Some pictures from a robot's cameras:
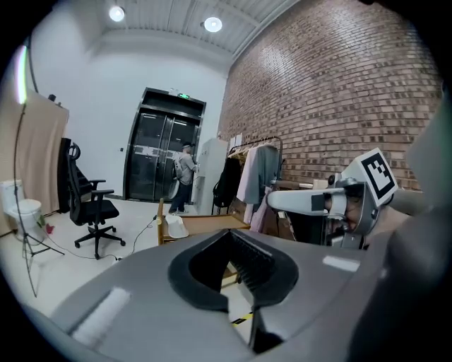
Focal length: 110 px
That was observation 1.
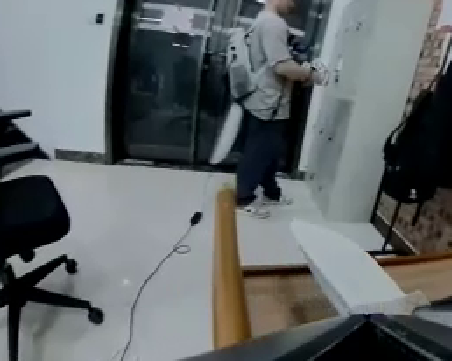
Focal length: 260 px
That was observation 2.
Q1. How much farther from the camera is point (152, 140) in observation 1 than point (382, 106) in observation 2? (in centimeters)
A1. 101 cm

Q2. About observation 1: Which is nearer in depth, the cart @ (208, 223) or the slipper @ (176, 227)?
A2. The slipper

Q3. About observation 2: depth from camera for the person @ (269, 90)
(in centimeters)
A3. 164 cm

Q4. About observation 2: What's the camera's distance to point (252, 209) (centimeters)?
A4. 204 cm

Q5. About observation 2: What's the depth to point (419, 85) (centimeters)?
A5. 146 cm

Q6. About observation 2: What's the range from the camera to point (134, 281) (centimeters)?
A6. 144 cm

